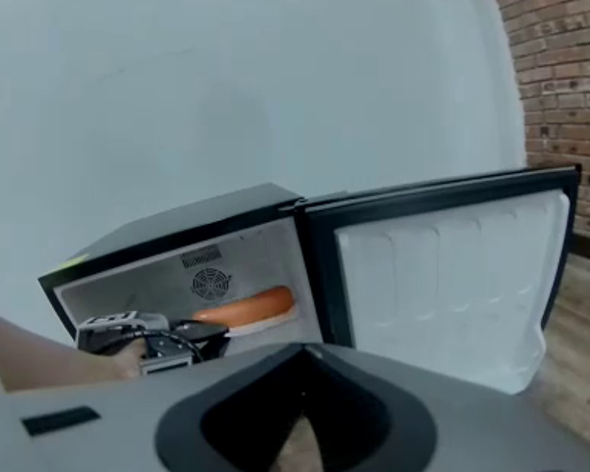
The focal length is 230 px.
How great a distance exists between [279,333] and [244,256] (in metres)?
0.195

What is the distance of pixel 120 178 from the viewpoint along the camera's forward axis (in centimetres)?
52.6

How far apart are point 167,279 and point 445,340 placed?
56.9 centimetres

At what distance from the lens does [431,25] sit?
0.631 meters

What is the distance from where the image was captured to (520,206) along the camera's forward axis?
0.215 metres

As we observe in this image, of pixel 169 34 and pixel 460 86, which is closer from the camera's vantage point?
pixel 169 34

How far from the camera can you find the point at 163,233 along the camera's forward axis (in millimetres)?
282

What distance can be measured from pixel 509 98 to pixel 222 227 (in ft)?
3.807

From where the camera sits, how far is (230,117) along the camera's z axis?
0.564 meters

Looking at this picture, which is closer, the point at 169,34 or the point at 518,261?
the point at 518,261

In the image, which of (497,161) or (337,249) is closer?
(337,249)

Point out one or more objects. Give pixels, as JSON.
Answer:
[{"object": "food", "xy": [250, 307]}]

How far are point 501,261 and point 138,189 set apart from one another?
0.771 metres

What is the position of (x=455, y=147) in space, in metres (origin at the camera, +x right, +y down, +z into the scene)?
(0.663, -0.362, 0.795)

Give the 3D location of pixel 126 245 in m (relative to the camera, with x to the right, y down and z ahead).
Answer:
(-0.222, 0.015, 0.271)

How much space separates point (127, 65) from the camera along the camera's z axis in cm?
45.1

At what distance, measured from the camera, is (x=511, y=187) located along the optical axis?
21.0 cm

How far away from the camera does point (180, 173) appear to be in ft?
1.861
